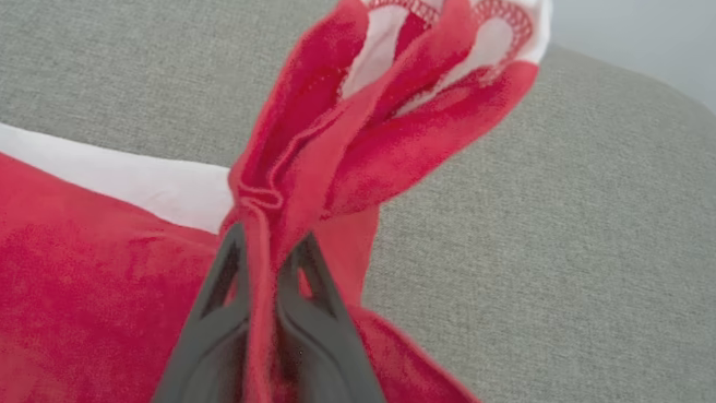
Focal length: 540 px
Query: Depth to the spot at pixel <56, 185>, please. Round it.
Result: around 18 cm
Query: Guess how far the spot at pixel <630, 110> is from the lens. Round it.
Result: around 34 cm
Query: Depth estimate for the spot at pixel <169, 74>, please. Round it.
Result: around 23 cm
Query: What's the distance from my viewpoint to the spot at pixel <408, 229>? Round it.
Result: around 23 cm
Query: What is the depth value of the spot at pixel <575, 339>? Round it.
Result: around 23 cm
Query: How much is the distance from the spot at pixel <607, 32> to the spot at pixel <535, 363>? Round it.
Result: around 42 cm
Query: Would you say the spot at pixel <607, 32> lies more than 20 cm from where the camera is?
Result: yes
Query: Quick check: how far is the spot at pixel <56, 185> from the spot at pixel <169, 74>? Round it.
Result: around 7 cm
